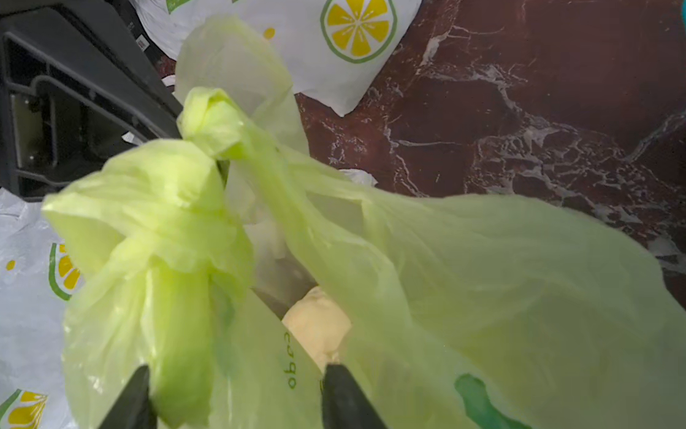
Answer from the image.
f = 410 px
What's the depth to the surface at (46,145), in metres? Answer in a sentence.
The depth of the surface at (46,145) is 0.127 metres.
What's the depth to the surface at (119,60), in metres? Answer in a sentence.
The surface at (119,60) sits 0.119 metres from the camera.
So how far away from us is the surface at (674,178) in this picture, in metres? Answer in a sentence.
Looking through the camera, the surface at (674,178) is about 0.361 metres away.
